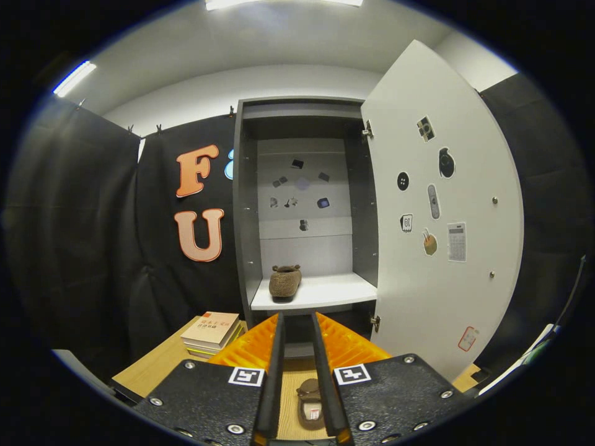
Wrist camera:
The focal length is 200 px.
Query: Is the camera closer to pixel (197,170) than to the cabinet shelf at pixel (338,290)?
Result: No.
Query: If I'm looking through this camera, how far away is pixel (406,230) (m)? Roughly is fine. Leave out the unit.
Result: 0.35
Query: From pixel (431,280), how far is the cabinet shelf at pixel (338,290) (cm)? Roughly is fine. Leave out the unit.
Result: 32
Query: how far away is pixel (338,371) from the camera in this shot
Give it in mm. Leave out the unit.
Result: 62
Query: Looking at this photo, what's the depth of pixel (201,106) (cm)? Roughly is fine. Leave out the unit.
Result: 108
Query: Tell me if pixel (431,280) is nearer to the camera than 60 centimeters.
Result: Yes.
